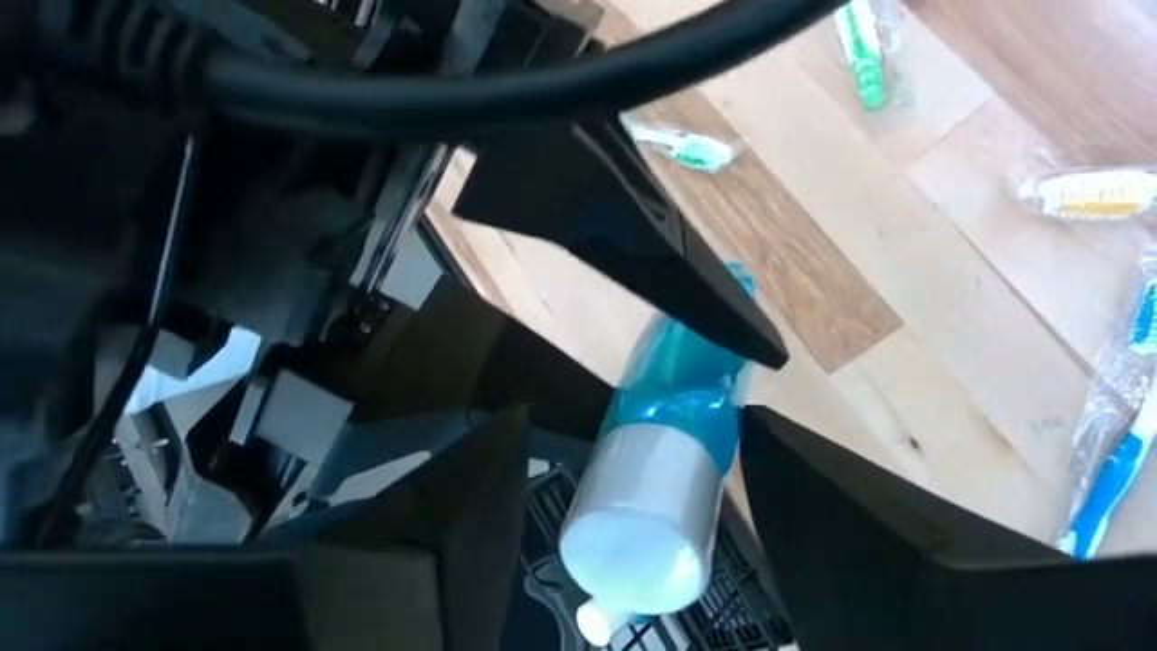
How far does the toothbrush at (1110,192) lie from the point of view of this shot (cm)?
Approx. 21.0 cm
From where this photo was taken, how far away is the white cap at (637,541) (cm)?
Approx. 8.6 cm
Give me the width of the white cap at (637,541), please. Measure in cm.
Approx. 2.2 cm
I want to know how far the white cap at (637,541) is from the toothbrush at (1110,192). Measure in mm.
Approx. 236 mm
